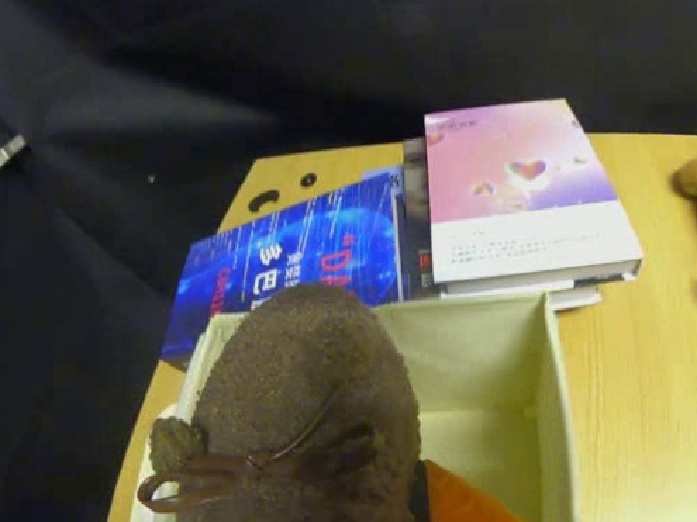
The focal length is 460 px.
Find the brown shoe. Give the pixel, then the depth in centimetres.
x=300, y=431, 11.9 centimetres
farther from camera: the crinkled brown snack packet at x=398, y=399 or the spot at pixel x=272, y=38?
not in frame
